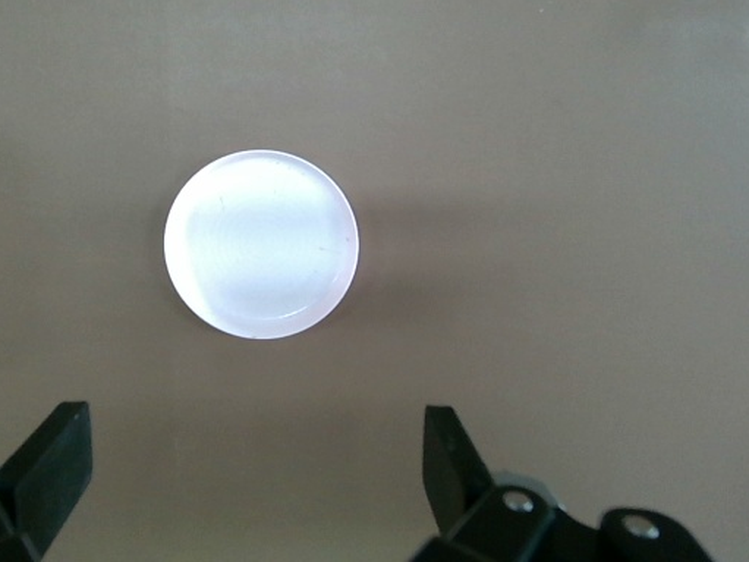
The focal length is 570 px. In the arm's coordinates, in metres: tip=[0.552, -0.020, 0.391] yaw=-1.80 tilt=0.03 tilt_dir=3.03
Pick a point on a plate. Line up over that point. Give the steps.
Plate: at (260, 231)
Spot straight below the gripper: (284, 215)
Gap right in the image ≈ -0.024 m
Gap up in the image ≈ -0.015 m
Image right, in the arm's axes = (cos(yaw), sin(yaw)) = (cos(-1.80), sin(-1.80)) = (-0.227, -0.974)
Image up, in the arm's axes = (-sin(yaw), cos(yaw)) = (0.974, -0.227)
Move = gap right * image right + gap up * image up = -0.024 * (-0.227, -0.974) + (-0.015) * (0.974, -0.227) = (-0.009, 0.027) m
Target = tip + move = (0.552, -0.020) + (-0.009, 0.027) = (0.543, 0.007) m
Length of the move = sqrt((-0.009)^2 + 0.027^2) = 0.028 m
Lined up before moving (within 0.02 m)? 0.028 >= 0.02, so no
